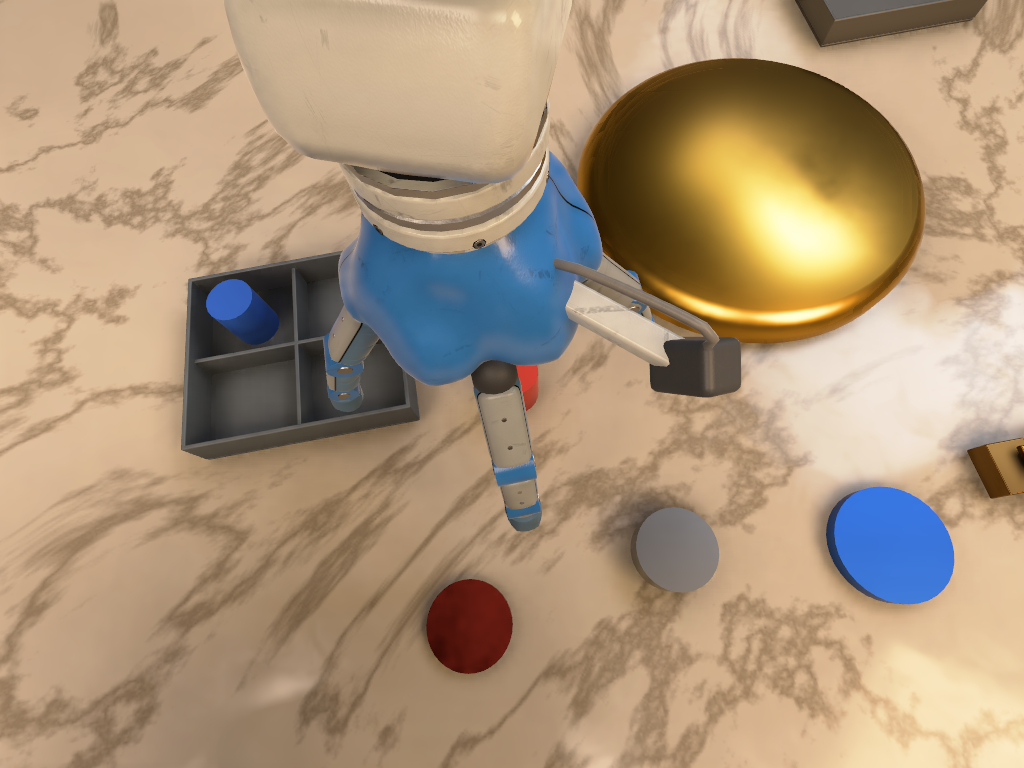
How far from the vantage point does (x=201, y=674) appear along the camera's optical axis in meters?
0.323

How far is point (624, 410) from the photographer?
36.7 cm

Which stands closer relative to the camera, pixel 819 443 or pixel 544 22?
pixel 544 22

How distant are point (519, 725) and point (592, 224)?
279mm

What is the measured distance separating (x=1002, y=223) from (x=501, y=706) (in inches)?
19.60

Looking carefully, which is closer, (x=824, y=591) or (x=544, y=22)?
(x=544, y=22)

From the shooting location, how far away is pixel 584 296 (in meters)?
0.182

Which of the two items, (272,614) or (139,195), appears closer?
(272,614)

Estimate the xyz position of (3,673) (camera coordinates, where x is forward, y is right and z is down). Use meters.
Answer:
(0.329, -0.315, 0.179)

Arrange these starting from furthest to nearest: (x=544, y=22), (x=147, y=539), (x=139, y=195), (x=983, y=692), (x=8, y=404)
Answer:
(x=139, y=195) > (x=8, y=404) > (x=147, y=539) > (x=983, y=692) > (x=544, y=22)

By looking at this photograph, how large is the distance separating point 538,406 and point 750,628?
0.616 feet

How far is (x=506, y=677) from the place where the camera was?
0.314 metres

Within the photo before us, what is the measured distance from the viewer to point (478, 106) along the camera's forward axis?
0.102 metres

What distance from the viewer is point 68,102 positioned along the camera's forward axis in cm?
49.9

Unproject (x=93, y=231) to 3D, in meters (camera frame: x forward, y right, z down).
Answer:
(0.445, -0.351, -0.128)

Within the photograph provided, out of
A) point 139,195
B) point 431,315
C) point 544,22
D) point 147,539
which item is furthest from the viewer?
point 139,195

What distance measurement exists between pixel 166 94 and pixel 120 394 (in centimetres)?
30.0

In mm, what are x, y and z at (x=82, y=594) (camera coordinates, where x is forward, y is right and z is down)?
(343, -278, 136)

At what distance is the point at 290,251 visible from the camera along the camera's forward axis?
427 millimetres

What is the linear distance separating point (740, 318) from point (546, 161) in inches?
10.13

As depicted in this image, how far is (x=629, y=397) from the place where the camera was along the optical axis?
1.214ft

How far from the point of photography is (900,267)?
0.370 meters

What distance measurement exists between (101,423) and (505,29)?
0.424 m
